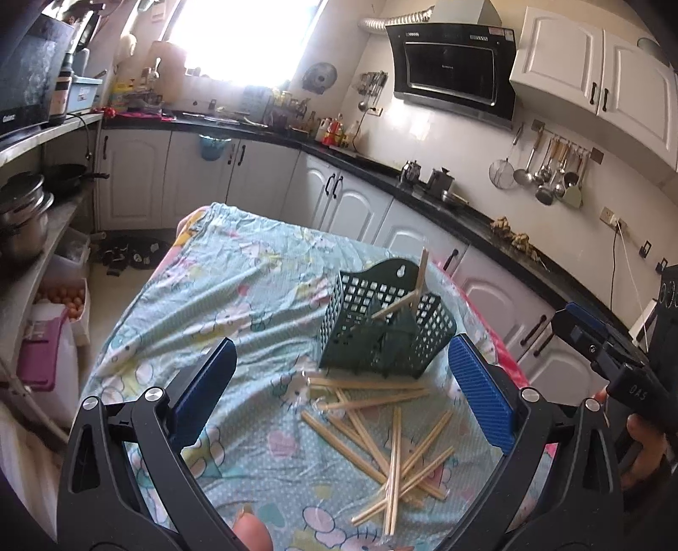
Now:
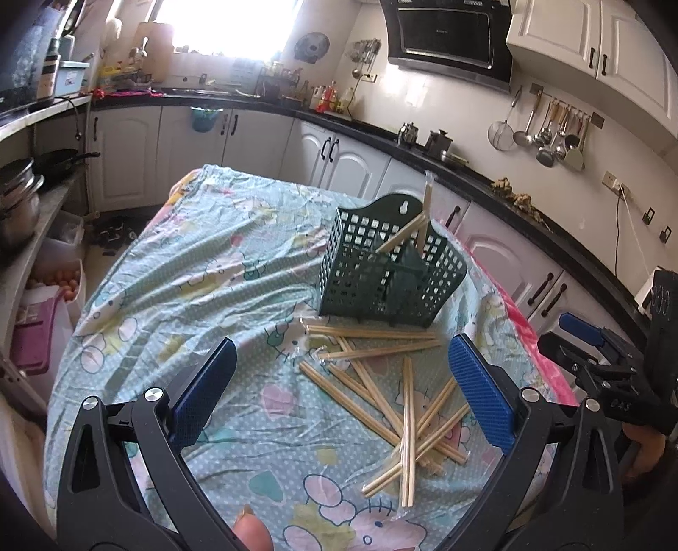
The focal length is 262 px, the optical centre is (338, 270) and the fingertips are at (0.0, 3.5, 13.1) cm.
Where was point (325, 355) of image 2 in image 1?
[323, 406]
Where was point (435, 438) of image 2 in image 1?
[419, 478]
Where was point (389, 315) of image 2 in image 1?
[383, 367]
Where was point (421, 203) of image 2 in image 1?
[418, 266]
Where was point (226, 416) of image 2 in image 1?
[236, 456]
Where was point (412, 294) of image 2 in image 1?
[405, 350]
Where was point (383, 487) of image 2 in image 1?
[370, 518]
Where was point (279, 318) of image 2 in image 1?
[283, 370]
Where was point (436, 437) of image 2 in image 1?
[419, 477]
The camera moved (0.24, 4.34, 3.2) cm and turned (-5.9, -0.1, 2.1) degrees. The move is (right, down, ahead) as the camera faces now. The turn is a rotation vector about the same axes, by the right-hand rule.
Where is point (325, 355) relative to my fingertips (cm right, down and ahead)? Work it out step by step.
Match in image 1: (323, 406)
Lens distortion: too large to triangulate
Depth ≈ 28.4 cm
Right of the camera ≈ -1.5 cm
Down from the camera ≈ 9.7 cm
Offset = (right, down, depth) - fingertips = (-1.5, 9.7, 28.4) - (0.0, 3.5, 13.1) = (-1.5, 6.2, 15.3) cm
Between the fingers? no
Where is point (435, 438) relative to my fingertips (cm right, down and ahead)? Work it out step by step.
Match in image 1: (419, 478)
Lens distortion: too large to triangulate
Depth ≈ 21.9 cm
Right of the camera ≈ 10.2 cm
Down from the camera ≈ 17.7 cm
Offset = (right, down, depth) - fingertips = (10.2, 17.7, 21.9) - (0.0, 3.5, 13.1) = (10.2, 14.2, 8.8) cm
Between the fingers? no
